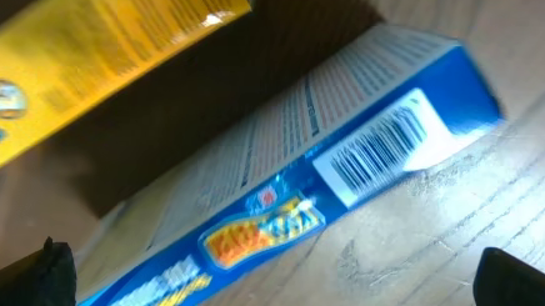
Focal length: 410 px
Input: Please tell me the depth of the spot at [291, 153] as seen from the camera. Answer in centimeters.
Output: 12.0 cm.
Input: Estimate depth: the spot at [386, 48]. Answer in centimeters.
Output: 13.9 cm.
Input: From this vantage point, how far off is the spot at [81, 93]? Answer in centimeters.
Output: 15.0 cm.
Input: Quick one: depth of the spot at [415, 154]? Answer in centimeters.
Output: 11.0 cm.
